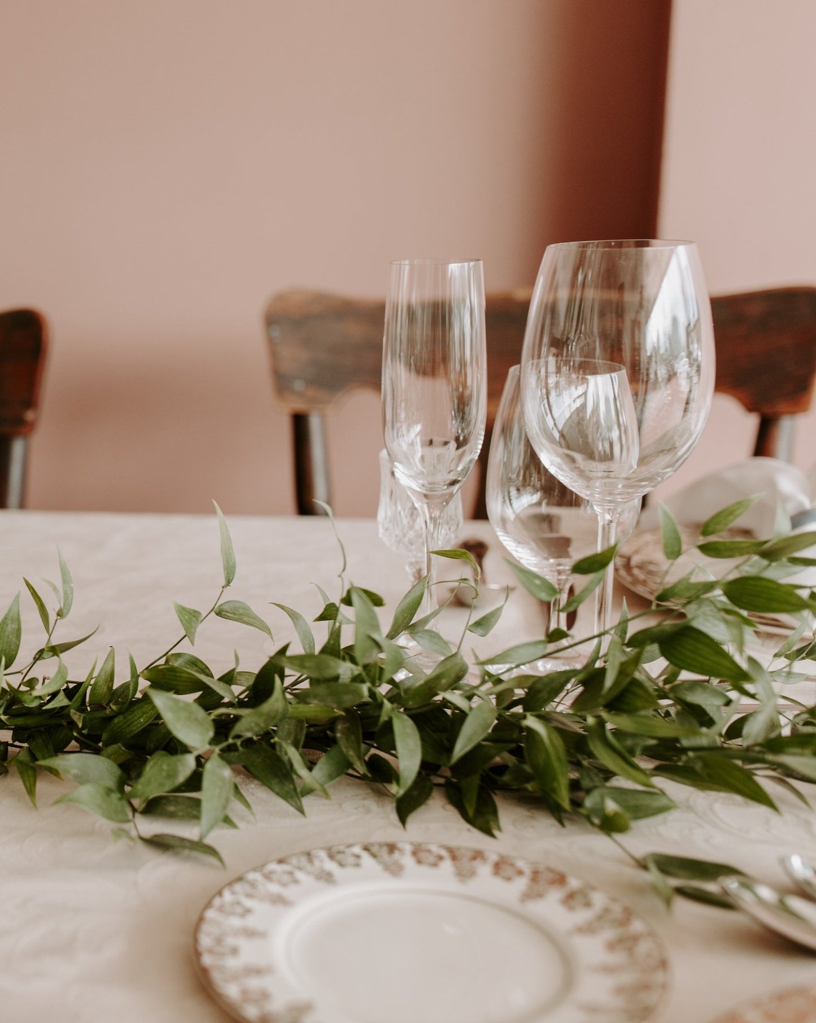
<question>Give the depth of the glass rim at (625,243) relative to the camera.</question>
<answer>74.4 cm or so.</answer>
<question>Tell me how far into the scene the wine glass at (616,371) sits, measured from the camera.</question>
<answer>Somewhere near 75.0 cm.</answer>
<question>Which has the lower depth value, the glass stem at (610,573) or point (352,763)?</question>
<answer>Point (352,763), I think.</answer>
